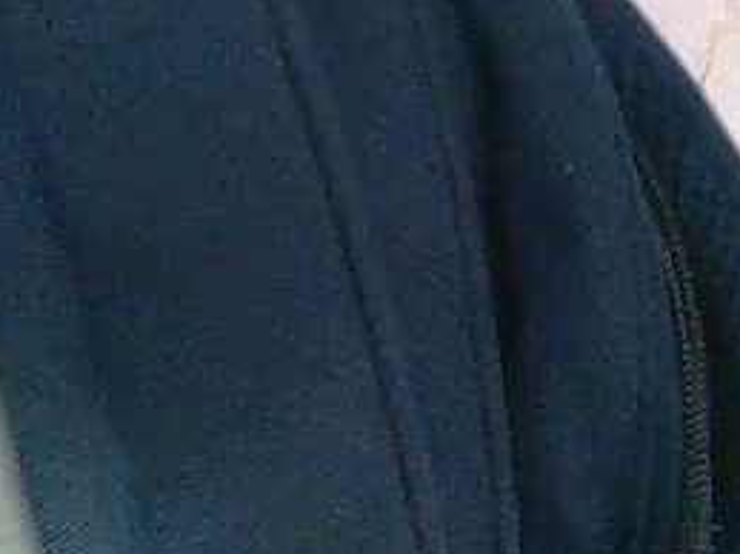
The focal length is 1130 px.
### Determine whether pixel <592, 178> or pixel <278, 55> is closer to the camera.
pixel <278, 55>

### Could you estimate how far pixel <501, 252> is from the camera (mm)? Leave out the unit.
174

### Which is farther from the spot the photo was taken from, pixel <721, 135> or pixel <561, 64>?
pixel <721, 135>

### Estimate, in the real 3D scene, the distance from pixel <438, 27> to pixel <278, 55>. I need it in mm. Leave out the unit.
39

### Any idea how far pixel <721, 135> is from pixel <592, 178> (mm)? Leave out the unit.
40

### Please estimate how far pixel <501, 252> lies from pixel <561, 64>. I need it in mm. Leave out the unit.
30

